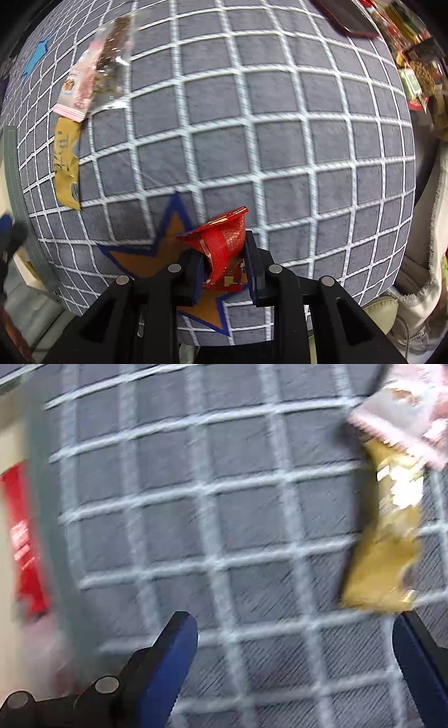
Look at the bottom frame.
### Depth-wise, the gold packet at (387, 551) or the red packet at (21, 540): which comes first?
the gold packet

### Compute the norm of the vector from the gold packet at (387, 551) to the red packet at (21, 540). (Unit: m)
0.211 meters

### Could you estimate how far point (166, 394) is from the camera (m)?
0.176 meters

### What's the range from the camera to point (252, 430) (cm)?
17.0 centimeters

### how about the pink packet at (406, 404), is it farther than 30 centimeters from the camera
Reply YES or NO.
NO

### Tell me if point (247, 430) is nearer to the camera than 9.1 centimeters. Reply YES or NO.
NO

